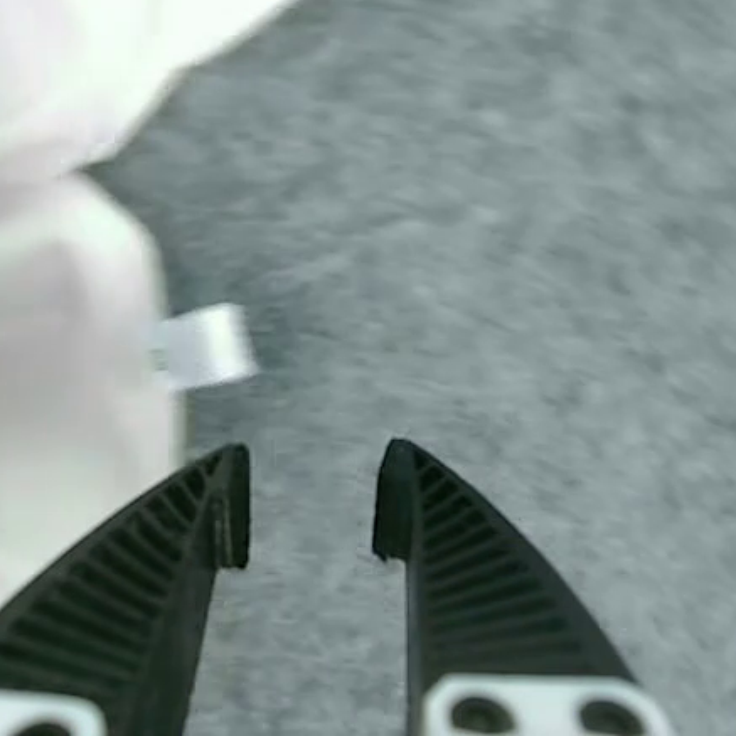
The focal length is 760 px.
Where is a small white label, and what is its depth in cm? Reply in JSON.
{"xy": [201, 349], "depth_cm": 15.7}
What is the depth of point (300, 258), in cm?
15.8
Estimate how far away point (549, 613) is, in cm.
8.9
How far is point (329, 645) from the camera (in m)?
0.16
